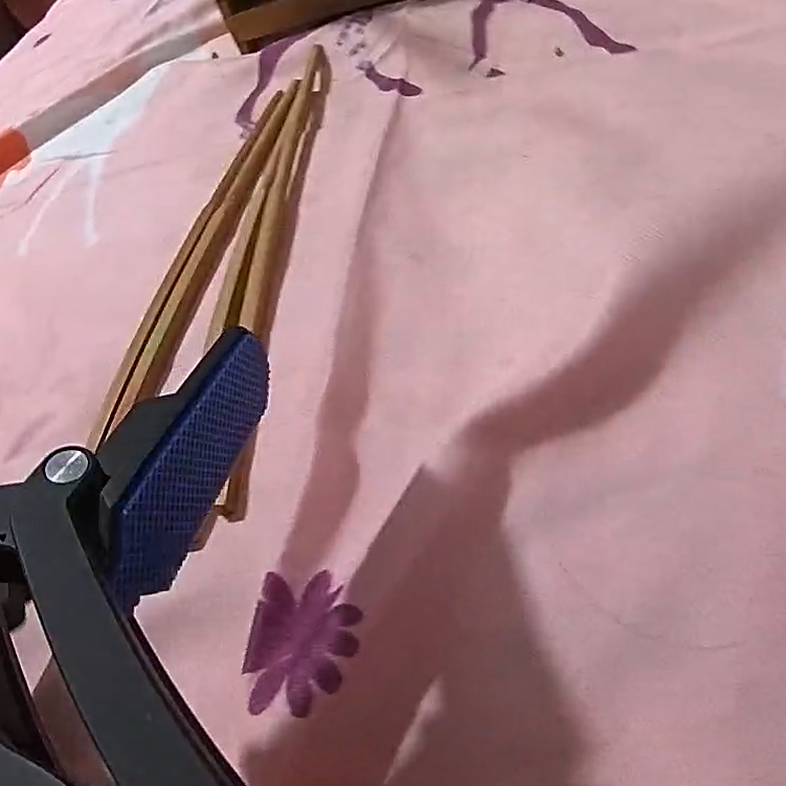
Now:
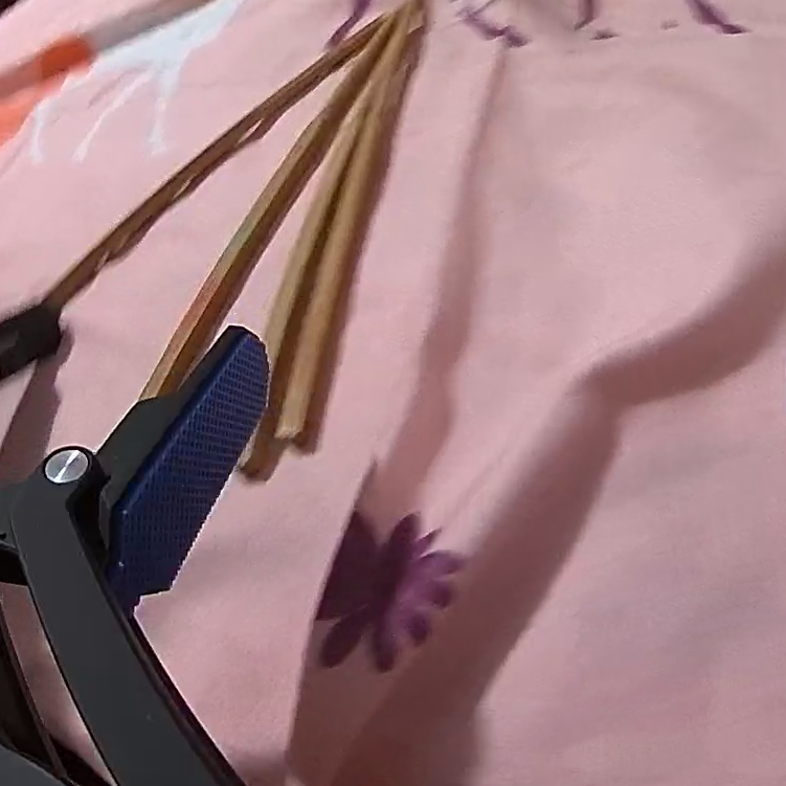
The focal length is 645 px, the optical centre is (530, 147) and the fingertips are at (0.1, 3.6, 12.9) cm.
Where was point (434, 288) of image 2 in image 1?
[333, 350]
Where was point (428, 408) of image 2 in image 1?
[332, 469]
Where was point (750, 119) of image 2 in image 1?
[640, 140]
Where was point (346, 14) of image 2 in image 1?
[253, 82]
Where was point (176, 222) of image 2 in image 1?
[108, 309]
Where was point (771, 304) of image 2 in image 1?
[664, 330]
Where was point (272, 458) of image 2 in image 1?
[208, 525]
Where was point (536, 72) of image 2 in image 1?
[429, 120]
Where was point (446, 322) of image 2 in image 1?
[345, 384]
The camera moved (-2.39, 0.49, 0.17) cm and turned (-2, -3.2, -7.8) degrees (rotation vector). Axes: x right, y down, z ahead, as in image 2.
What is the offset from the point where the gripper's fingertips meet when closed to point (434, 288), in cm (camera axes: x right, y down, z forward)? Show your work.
Match in image 1: (333, 350)
Lens distortion: too large to triangulate
Estimated depth ≈ 15.9 cm
Right of the camera = (x − centre x) × depth ÷ focal length = (434 − 530) × 15.9 ÷ 645 = -2.4 cm
Down from the camera = (y − centre y) × depth ÷ focal length = (288 − 147) × 15.9 ÷ 645 = 3.5 cm
Offset = (right, down, depth) − fingertips = (-2.4, 3.5, 15.9) − (0.1, 3.6, 12.9) = (-2.5, -0.1, 3.0) cm
Between the fingers? no
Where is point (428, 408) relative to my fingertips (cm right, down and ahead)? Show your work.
Match in image 1: (332, 469)
Lens distortion: too large to triangulate
Estimated depth ≈ 13.1 cm
Right of the camera ≈ -2.2 cm
Down from the camera ≈ 5.7 cm
Offset = (right, down, depth) − fingertips = (-2.2, 5.7, 13.1) − (0.1, 3.6, 12.9) = (-2.3, 2.1, 0.2) cm
Between the fingers? no
